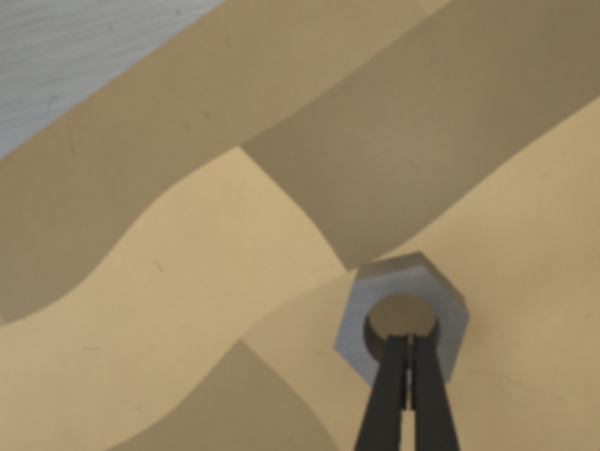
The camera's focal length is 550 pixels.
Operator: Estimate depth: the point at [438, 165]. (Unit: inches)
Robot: roughly 7.3 inches
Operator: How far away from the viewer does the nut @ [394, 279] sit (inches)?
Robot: roughly 6.9 inches
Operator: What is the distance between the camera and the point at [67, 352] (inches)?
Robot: roughly 8.9 inches
